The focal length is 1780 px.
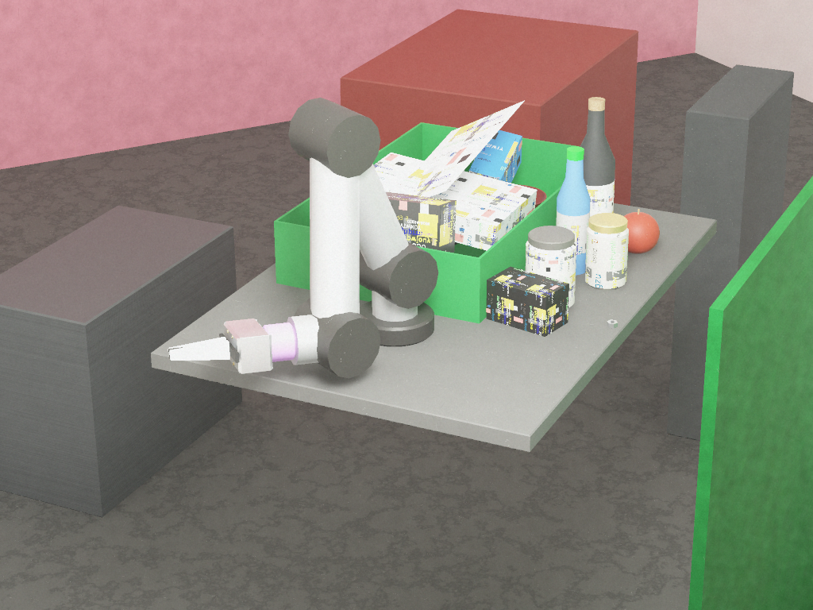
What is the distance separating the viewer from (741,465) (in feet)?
8.959

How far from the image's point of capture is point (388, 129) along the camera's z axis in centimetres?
480.2

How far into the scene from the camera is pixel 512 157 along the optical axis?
342.5 cm

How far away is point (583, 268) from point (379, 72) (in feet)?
5.725

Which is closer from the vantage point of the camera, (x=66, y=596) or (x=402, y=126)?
(x=66, y=596)

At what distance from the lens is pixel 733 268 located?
4.306 m

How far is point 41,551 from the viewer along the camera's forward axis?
4081 millimetres

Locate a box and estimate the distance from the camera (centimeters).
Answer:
(527, 301), 299.4 centimeters

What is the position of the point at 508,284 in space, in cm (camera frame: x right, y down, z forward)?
(17.2, -3.4, 301.2)

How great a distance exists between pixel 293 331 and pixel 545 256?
49.7cm

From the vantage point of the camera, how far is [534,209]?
3.204 meters

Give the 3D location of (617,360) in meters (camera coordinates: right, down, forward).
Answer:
(0.586, 0.156, 4.952)

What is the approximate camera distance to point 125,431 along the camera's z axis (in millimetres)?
4235

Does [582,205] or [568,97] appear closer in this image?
[582,205]

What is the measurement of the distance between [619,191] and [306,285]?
90.44 inches

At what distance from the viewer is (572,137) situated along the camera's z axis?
4.842 m

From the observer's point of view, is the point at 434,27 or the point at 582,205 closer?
the point at 582,205

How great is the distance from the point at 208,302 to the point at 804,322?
1898 mm
